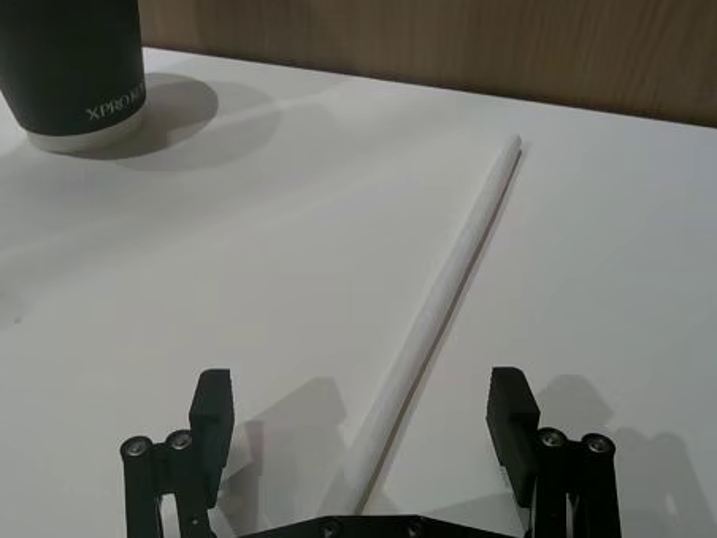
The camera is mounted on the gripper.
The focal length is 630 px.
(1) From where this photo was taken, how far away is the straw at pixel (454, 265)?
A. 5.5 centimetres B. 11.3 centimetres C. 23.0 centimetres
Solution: C. 23.0 centimetres
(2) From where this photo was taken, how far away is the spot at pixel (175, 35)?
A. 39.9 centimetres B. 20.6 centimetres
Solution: A. 39.9 centimetres
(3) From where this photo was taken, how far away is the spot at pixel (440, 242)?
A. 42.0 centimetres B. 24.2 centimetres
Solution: B. 24.2 centimetres
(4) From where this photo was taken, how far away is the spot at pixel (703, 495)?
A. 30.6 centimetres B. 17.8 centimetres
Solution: B. 17.8 centimetres
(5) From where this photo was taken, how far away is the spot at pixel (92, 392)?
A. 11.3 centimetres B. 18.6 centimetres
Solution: B. 18.6 centimetres
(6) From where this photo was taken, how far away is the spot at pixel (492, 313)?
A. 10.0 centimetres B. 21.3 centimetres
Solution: B. 21.3 centimetres
